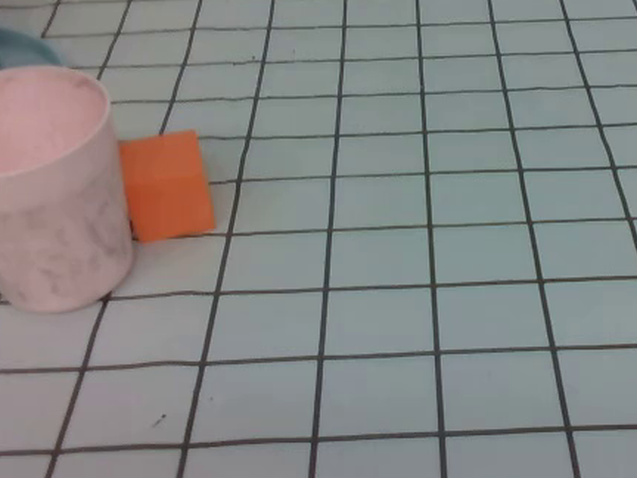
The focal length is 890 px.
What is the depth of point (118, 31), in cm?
57.4
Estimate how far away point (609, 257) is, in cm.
41.6
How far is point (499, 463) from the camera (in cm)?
33.3
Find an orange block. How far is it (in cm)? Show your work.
Pixel: (164, 168)
Edge pixels: (157, 135), (176, 235)
Span in the image = √((176 − 157)² + (235 − 135)²) = 102 px
Actual span ≈ 4.8 cm
Depth = focal length × actual span / span in the image = 890 × 4.8 / 102 = 41.9 cm
